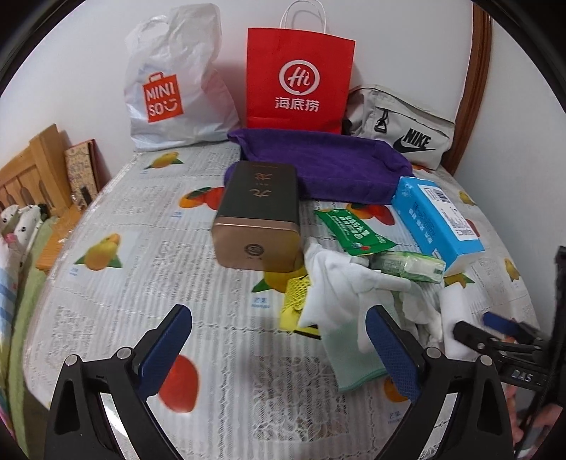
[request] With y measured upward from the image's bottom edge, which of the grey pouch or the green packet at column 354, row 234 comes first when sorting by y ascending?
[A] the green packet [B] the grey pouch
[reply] [A]
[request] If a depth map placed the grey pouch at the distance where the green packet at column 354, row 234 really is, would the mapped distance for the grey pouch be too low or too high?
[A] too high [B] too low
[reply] [B]
